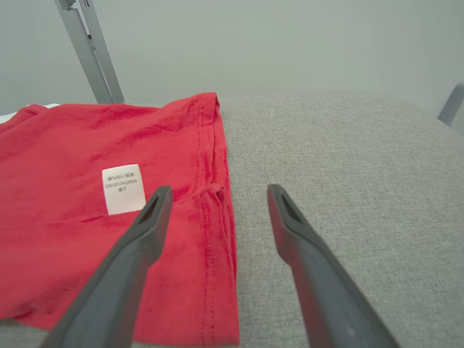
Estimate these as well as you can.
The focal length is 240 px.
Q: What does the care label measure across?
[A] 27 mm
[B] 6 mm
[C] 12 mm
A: [A] 27 mm
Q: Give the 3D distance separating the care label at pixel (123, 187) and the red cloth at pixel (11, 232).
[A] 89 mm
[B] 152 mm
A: [A] 89 mm
